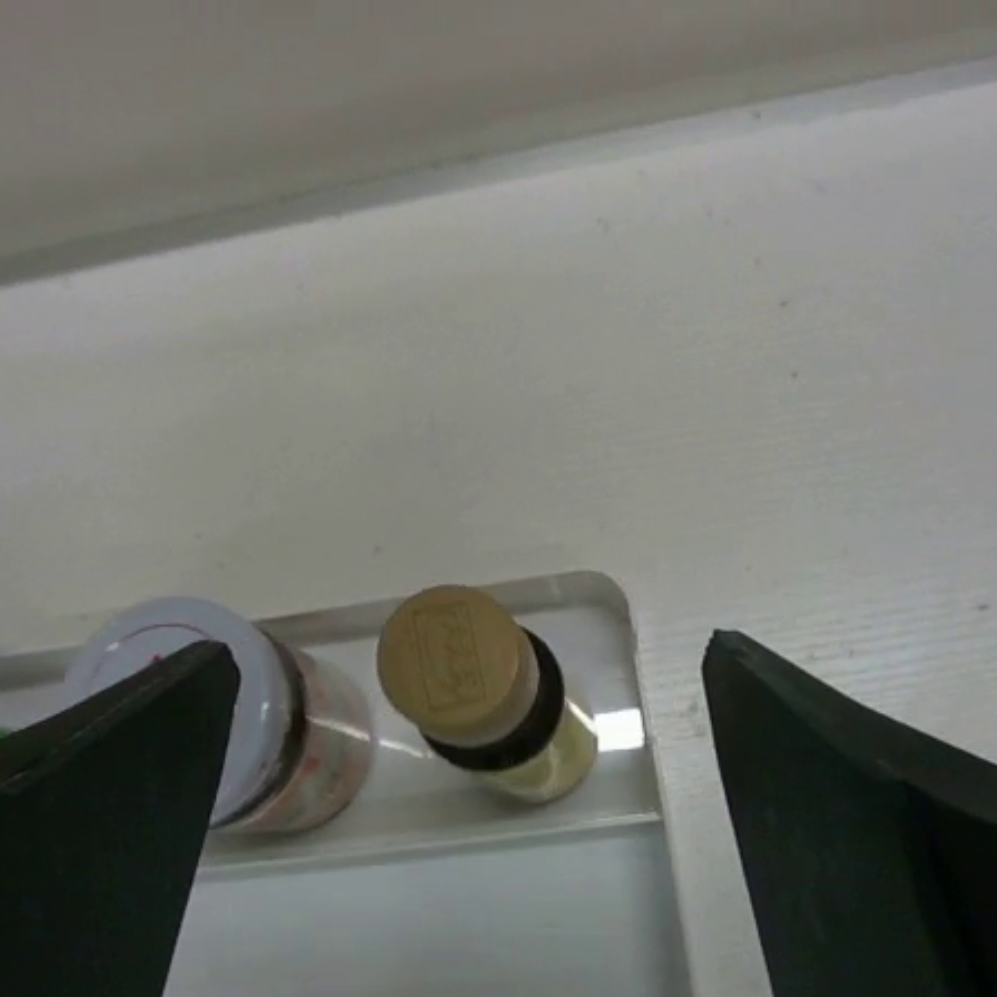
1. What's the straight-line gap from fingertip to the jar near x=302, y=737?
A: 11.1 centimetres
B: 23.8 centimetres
A
